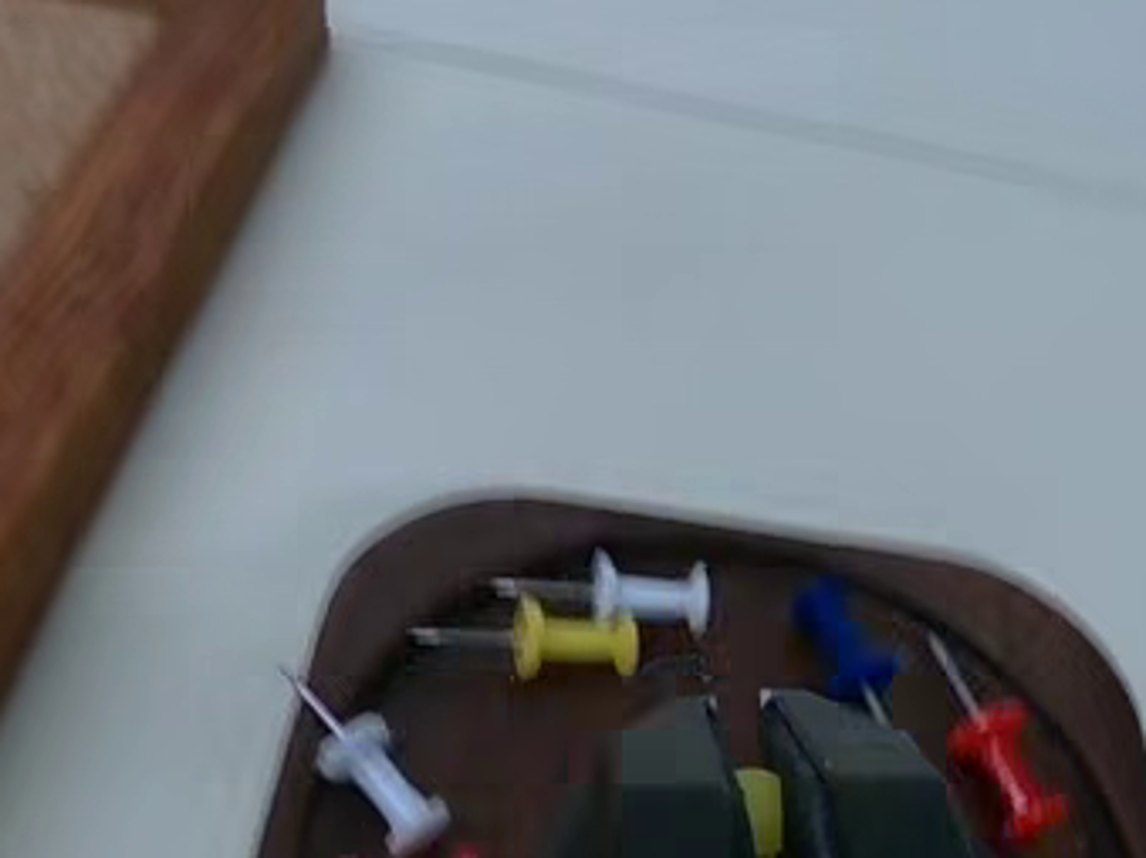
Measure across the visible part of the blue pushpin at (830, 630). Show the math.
True size ≈ 1.6 cm
Edges: (803, 593), (880, 699)
Apparent size = sqrt((880 - 803)^2 + (699 - 593)^2) = 131 px
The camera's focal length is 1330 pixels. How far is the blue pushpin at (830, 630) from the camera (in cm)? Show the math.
Distance = focal length * true size / apparent size = 1330 * 1.6 / 131 = 16.2 cm
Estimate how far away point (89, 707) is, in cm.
15.0
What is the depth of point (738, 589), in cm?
17.0
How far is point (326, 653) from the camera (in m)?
0.154
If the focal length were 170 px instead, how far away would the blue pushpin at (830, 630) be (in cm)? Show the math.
Distance = focal length * true size / apparent size = 170 * 1.6 / 131 = 2.1 cm
